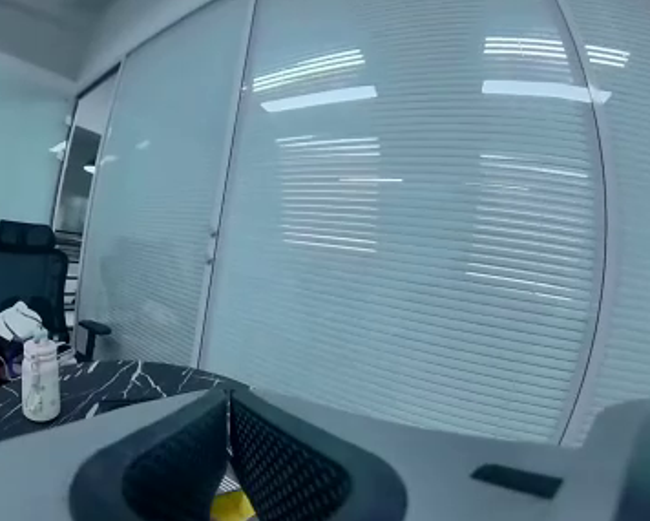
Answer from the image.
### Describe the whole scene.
The view shows an office with large glass panels and horizontal blinds, with ceiling lights reflected in the glass. On the left, a white bottle stands on a dark table with white veining, near a black office chair with a pale cloth on it. Two dark, textured gripper fingers are at the bottom, with something yellow visible just below them.

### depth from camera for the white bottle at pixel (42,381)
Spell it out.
Thirty-one centimetres

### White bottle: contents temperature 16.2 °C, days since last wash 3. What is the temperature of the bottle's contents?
16.2 °C

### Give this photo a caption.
A gripper's view of an office with a marbled dark table beside a wall of glass panels and blinds.

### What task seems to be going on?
The task isn't clear, but the gripper's fingers are close to a yellow object at the bottom of the view.

